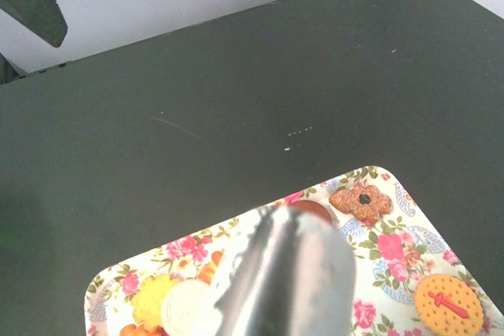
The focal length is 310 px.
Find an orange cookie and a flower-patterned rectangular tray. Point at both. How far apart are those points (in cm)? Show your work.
Orange cookie: pixel (448, 304), depth ≈ 23.2 cm
Flower-patterned rectangular tray: pixel (401, 250), depth ≈ 27.1 cm
Gap across the image ≈ 3.5 cm
Depth gap = 27.1 − 23.2 = 3.9 cm
Straight-line distance = √(gap across the image² + depth gap²) = √(3.5² + 3.9²) = 5.2 cm
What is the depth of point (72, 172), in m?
0.339
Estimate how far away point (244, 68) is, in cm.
42.1
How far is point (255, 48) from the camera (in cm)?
44.4
